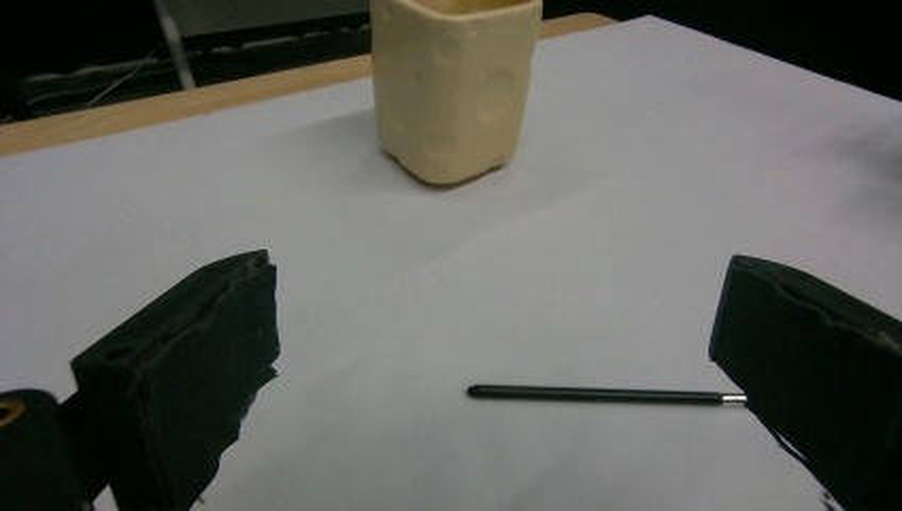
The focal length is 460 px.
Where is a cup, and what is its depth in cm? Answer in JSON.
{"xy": [456, 86], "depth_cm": 25.9}
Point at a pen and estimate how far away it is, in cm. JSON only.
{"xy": [603, 394], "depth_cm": 20.7}
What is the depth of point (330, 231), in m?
0.278
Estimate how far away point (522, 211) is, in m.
0.305
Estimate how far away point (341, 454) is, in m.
0.184
